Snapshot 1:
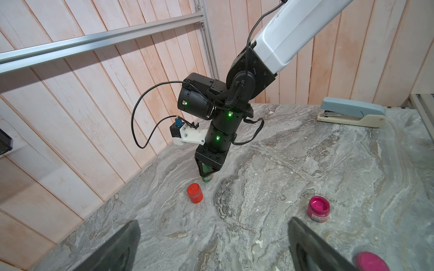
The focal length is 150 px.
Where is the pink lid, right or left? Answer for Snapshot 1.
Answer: right
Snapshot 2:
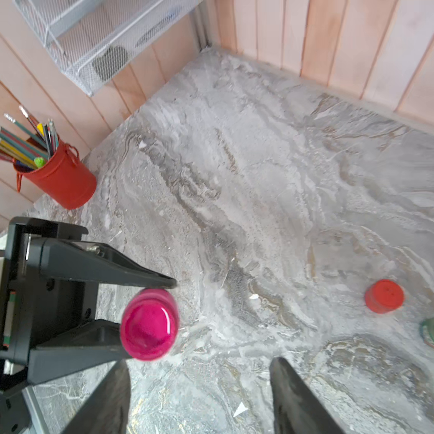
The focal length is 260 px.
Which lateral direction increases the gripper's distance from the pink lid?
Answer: right
